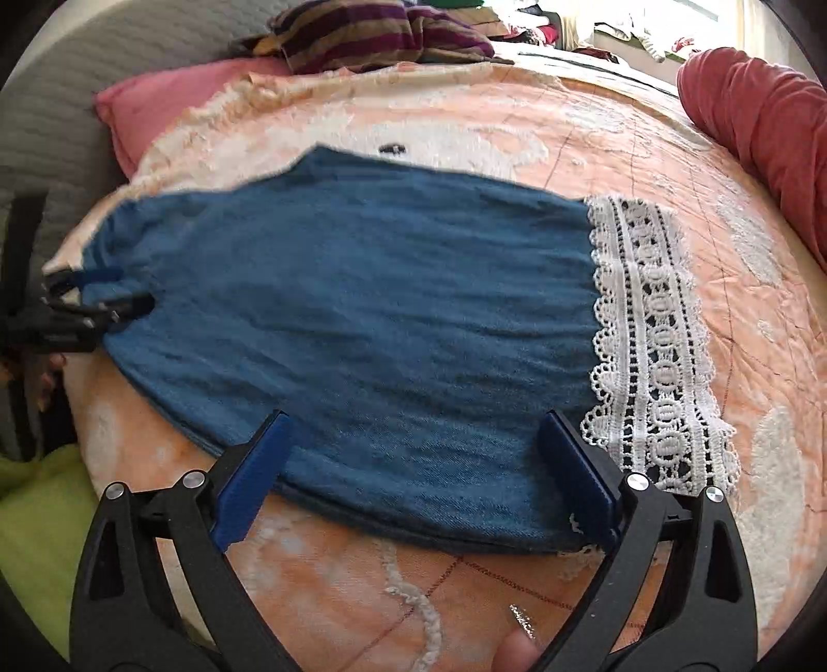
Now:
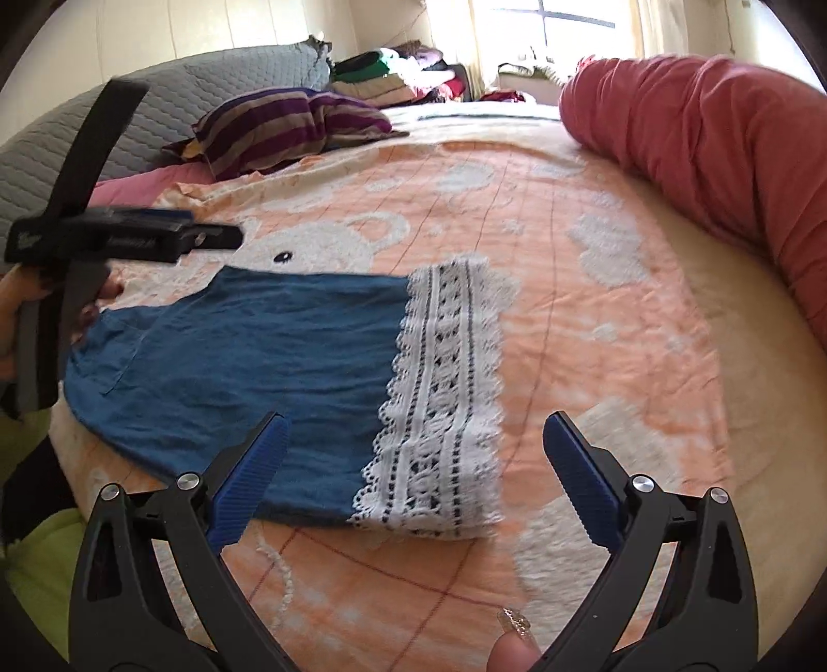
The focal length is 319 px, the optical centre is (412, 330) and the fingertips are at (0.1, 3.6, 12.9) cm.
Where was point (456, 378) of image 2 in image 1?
[678, 349]
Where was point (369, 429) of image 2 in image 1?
[574, 405]
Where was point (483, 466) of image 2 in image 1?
[733, 476]
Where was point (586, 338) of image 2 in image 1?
[756, 332]
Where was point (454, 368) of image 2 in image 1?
[674, 335]
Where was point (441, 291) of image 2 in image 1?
[630, 230]
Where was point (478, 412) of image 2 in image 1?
[701, 400]
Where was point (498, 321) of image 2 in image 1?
[694, 286]
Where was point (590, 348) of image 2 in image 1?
[760, 343]
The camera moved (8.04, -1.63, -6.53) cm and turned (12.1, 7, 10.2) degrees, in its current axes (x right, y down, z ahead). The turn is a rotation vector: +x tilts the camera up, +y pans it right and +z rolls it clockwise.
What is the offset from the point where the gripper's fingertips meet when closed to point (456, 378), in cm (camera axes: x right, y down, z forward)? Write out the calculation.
In image 1: (678, 349)
Lens distortion: too large to triangulate
Estimated depth ≈ 18.2 cm
Right of the camera = (x - centre x) × depth / focal length = (456 - 412) × 18.2 / 319 = 2.5 cm
Down from the camera = (y - centre y) × depth / focal length = (378 - 330) × 18.2 / 319 = 2.7 cm
From the fingertips = (right, down, depth) - fingertips = (2.5, 2.7, 18.2) - (0.1, 3.6, 12.9) = (2.4, -0.9, 5.3) cm
Is that point where the fingertips would close? no
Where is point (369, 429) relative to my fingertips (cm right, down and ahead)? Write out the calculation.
In image 1: (574, 405)
Lens distortion: too large to triangulate
Estimated depth ≈ 17.2 cm
Right of the camera ≈ -2.4 cm
Down from the camera ≈ 5.6 cm
From the fingertips = (right, down, depth) - fingertips = (-2.4, 5.6, 17.2) - (0.1, 3.6, 12.9) = (-2.5, 2.0, 4.3) cm
Is that point where the fingertips would close? no
